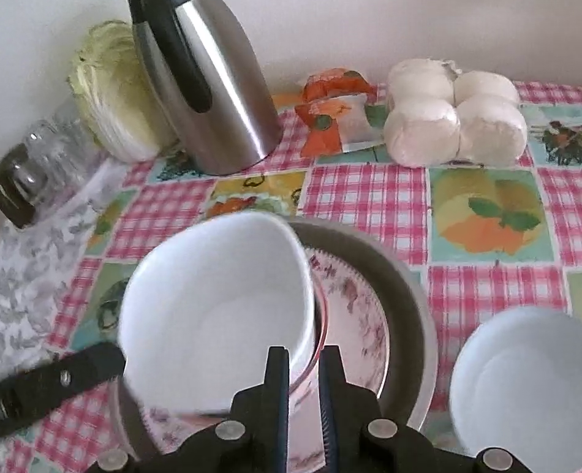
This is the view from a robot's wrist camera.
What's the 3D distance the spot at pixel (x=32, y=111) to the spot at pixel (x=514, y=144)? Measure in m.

0.891 m

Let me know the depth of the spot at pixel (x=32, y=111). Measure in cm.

66.5 cm

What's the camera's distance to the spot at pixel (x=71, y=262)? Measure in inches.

17.4 in

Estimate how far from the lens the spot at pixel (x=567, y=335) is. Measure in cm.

18.8 cm

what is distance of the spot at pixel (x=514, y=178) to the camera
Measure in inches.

12.8 in

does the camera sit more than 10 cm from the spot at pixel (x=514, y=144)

Yes

